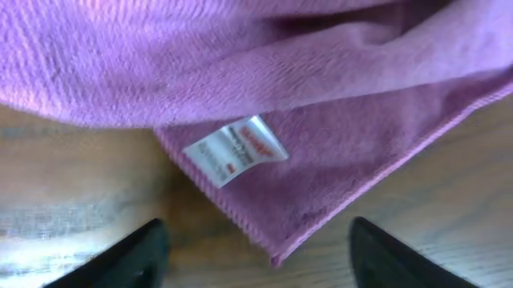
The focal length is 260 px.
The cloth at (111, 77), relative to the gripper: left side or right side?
Left, as far as I can tell.

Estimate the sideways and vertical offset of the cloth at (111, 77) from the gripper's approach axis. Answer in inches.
To line the gripper up with the cloth at (111, 77) in its own frame, it should move 1.7 inches to the left and 2.2 inches up.

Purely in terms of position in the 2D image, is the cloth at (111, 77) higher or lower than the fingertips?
In the 2D image, the cloth at (111, 77) appears higher than the fingertips.

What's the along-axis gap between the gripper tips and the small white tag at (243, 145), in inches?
The small white tag at (243, 145) is 1.0 inches ahead.

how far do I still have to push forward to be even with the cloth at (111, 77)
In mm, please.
About 7 millimeters.

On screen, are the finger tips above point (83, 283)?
Yes.

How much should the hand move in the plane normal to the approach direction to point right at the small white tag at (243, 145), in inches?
Aligning the claw with the small white tag at (243, 145) in the end effector's frame takes 0.2 inches to the left and 1.0 inches up.

